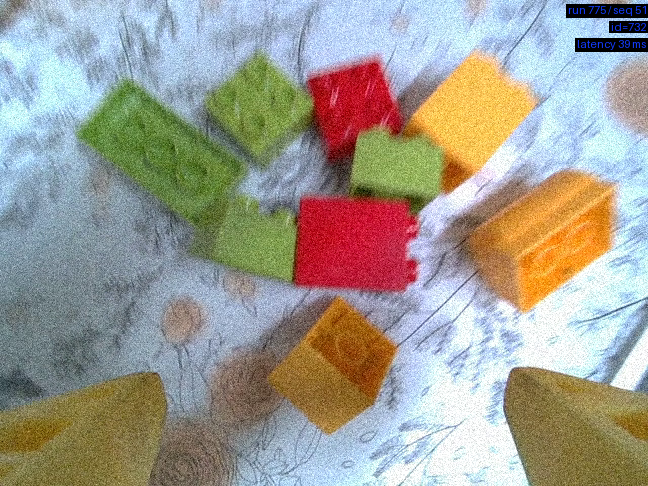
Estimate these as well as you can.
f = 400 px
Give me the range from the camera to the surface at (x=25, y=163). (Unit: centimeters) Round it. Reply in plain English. It's 17cm away.
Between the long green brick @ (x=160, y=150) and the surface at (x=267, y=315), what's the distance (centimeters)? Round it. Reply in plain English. Estimated: 8cm.
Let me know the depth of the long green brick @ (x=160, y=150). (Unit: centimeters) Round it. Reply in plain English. Estimated at 16cm.
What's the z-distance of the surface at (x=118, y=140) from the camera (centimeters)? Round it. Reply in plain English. Roughly 16cm from the viewpoint.
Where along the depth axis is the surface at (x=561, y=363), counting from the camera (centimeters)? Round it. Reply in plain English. About 16cm from the camera.
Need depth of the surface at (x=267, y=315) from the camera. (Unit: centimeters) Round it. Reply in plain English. Around 16cm.
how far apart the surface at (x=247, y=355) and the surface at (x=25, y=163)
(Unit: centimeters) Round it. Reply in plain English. Best guess: 13cm.
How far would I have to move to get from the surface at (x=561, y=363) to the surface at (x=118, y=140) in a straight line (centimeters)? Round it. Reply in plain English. That's roughly 20cm.
